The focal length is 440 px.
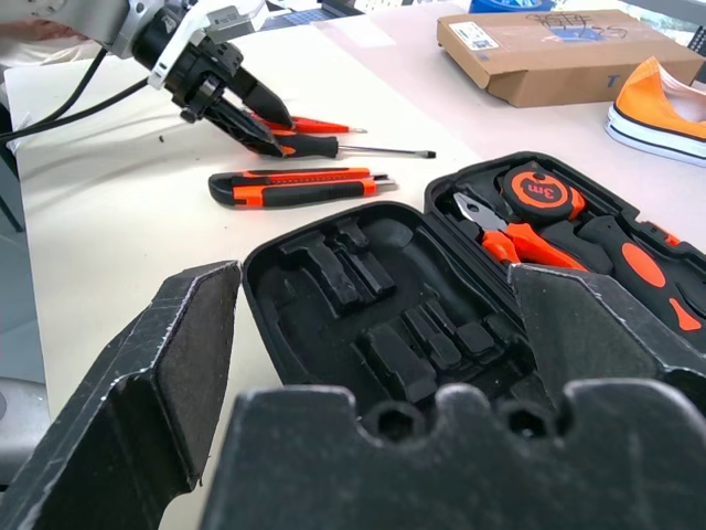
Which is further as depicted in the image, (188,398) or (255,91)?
(255,91)

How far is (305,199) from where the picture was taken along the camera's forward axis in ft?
1.123

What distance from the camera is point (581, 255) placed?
0.982ft

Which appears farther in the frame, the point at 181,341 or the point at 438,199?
the point at 438,199

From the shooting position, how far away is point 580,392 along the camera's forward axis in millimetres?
54

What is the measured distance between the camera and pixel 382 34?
556mm

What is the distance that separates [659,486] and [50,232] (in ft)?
1.267

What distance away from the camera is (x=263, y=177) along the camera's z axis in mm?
350

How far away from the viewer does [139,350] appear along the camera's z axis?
2.41 inches

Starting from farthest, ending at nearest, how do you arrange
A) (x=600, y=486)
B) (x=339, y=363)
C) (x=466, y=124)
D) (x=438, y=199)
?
(x=466, y=124), (x=438, y=199), (x=339, y=363), (x=600, y=486)

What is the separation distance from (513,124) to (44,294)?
1.393 feet

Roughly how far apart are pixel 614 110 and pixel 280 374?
39.0 cm

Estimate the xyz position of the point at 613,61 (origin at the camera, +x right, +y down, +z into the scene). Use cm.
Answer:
(26.7, -20.3, 43.7)

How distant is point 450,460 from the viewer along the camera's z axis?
0.045 metres

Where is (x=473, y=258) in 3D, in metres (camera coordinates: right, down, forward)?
(0.083, -0.003, 0.290)

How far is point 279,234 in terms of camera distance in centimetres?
32.4

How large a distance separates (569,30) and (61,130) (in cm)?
54.6

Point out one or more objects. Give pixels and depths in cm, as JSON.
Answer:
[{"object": "tape measure", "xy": [543, 190], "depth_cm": 34.6}]
